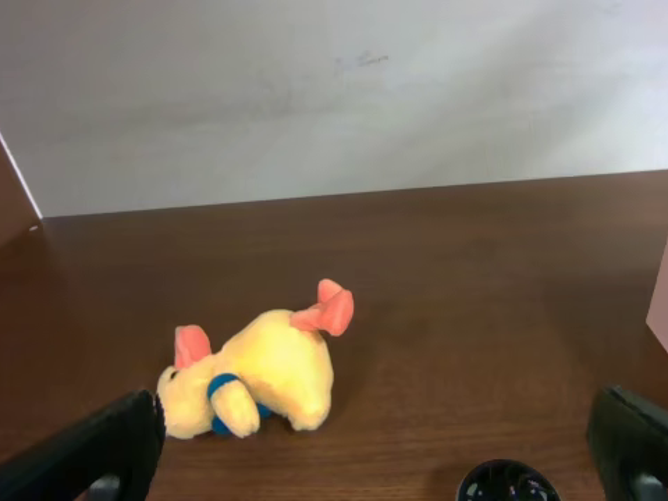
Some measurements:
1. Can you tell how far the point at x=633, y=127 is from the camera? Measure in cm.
Its depth is about 53.2cm.
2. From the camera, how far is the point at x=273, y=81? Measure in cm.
57.2cm from the camera.
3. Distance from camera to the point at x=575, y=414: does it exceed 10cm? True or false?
True
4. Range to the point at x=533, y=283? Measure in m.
0.393m, roughly.
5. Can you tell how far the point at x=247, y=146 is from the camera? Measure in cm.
61.9cm.
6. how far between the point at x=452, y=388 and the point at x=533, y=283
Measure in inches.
Roughly 5.8in.
